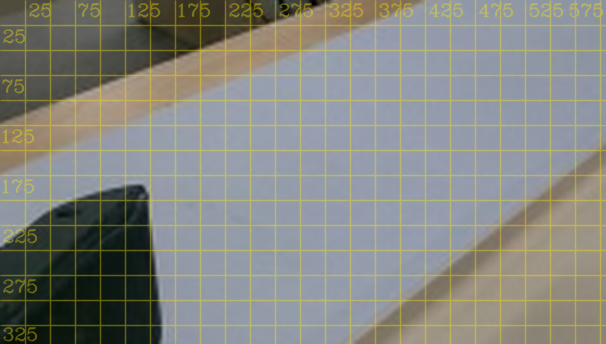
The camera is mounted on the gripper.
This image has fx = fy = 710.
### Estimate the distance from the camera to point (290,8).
1919 mm.

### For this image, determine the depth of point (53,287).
71 mm.

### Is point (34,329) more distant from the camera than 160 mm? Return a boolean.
False

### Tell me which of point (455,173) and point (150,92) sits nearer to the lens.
Point (455,173).

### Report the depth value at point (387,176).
368 mm.

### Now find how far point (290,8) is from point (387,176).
1615 mm.

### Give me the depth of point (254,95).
452 mm.

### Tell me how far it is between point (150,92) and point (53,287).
439 mm.

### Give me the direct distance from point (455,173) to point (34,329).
316 mm.

